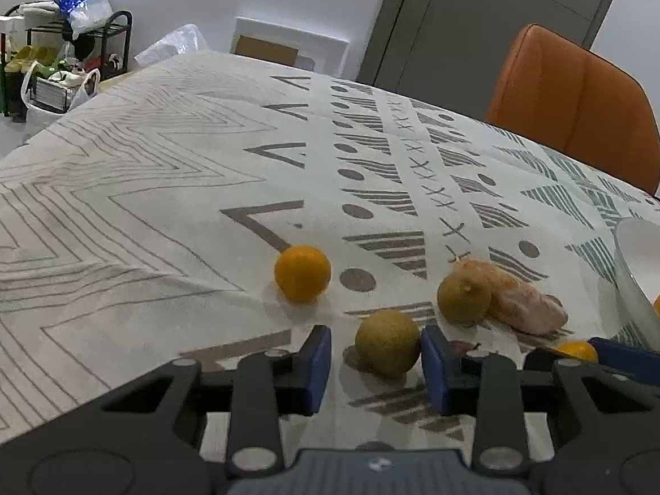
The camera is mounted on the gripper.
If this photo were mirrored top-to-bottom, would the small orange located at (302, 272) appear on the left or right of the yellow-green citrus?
left
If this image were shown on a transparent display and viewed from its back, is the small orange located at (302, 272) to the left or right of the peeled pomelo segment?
right
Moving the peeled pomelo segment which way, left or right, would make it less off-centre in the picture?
left
